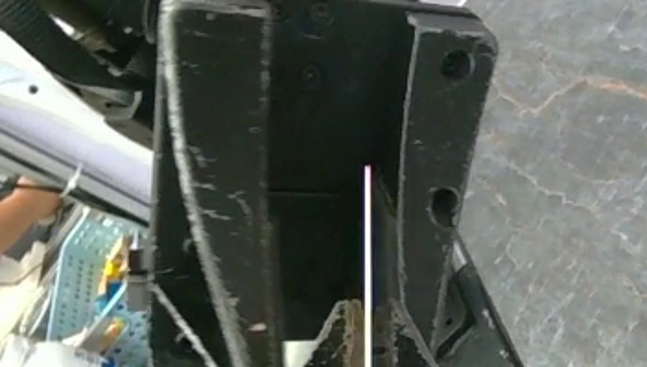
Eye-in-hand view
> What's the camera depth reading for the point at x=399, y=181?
About 18 cm
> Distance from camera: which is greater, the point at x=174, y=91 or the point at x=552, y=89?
The point at x=552, y=89
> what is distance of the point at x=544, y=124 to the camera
About 57 cm
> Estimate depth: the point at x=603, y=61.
About 55 cm
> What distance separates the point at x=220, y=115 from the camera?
About 17 cm
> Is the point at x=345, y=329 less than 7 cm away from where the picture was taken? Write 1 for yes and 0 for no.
0
